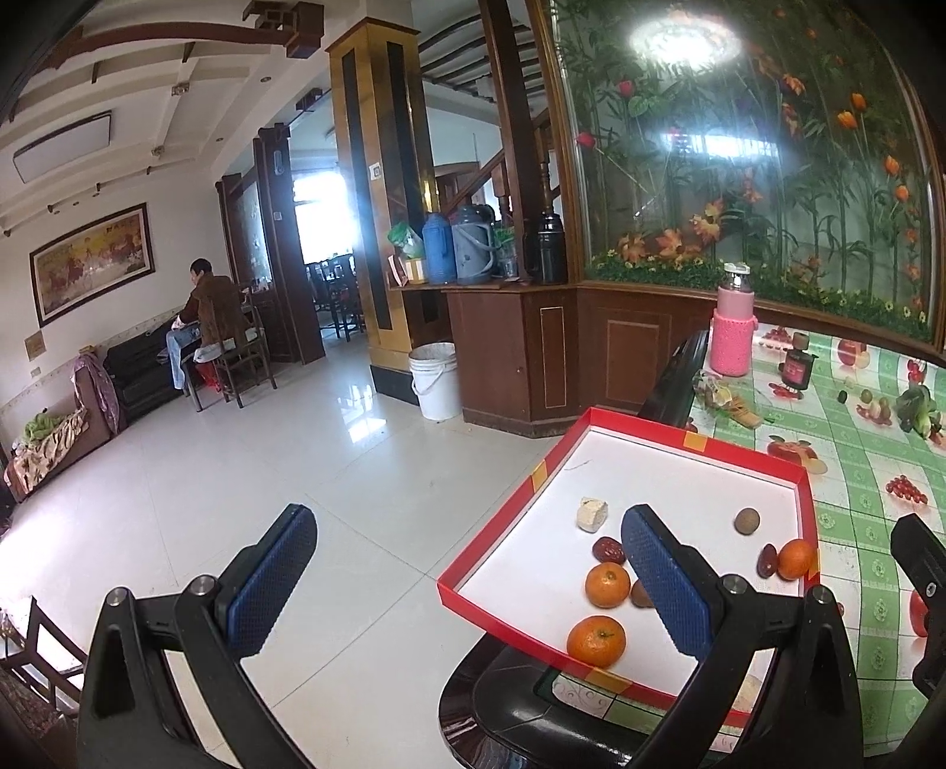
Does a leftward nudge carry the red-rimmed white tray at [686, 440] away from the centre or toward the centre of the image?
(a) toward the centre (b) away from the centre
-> a
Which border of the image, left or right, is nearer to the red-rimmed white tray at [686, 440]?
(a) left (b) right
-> b
